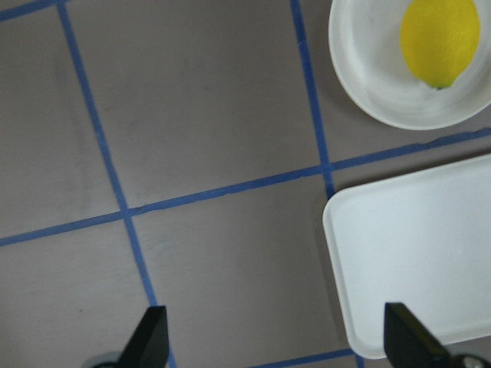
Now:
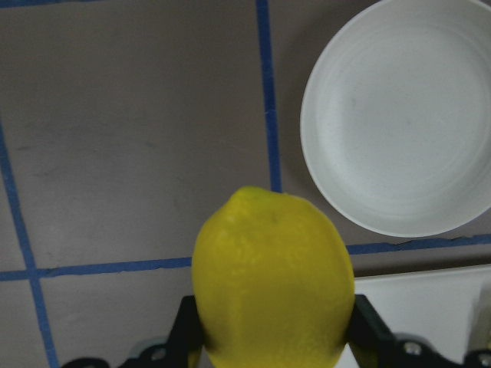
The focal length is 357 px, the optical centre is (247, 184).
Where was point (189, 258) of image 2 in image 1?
[248, 182]
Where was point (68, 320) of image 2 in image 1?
[158, 250]
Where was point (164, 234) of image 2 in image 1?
[227, 163]
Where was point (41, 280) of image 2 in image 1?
[133, 218]
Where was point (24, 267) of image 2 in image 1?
[118, 209]
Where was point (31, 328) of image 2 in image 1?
[129, 261]
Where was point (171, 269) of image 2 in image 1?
[237, 194]
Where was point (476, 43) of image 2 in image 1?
out of view
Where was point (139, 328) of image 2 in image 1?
[216, 250]
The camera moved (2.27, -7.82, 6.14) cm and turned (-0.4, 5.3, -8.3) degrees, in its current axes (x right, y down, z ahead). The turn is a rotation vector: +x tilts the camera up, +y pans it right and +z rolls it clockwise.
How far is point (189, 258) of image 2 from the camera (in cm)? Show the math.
Match in image 1: (248, 182)
Lens distortion: small
With the camera's turn undone = (248, 182) rotated by (0.4, -5.3, 8.3) degrees = (215, 177)
Disparity in y = 177 - 258 = -81 px
Pixels from centre = 177 - 184 = -7 px
Depth = (focal length * move down - pixels from centre * move ahead) / disparity = (357 * (-7.82) - (-7) * 6.14) / (-81) = (-2791.74 - (-42.98)) / (-81) = -2748.76 / (-81) = 33.9 cm
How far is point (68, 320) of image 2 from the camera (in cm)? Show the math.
Match in image 1: (158, 250)
Lens distortion: small
With the camera's turn undone = (158, 250) rotated by (0.4, -5.3, 8.3) degrees = (113, 233)
Disparity in y = 233 - 320 = -87 px
Pixels from centre = 233 - 184 = 49 px
Depth = (focal length * move down - pixels from centre * move ahead) / disparity = (357 * (-7.82) - 49 * 6.14) / (-87) = (-2791.74 - 300.86) / (-87) = -3092.6 / (-87) = 35.5 cm
